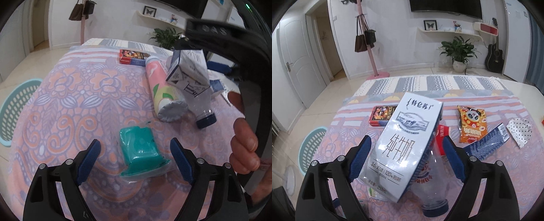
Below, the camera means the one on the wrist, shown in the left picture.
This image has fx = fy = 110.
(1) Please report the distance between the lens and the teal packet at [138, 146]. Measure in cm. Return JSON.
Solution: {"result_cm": 10.1}
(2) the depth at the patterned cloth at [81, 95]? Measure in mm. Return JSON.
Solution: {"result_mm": 161}
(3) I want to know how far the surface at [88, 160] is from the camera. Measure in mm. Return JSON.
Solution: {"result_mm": 79}
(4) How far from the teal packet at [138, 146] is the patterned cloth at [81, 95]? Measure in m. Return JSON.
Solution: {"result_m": 0.129}
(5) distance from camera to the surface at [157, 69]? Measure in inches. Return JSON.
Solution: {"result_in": 7.4}
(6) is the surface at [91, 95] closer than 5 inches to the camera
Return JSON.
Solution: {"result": false}
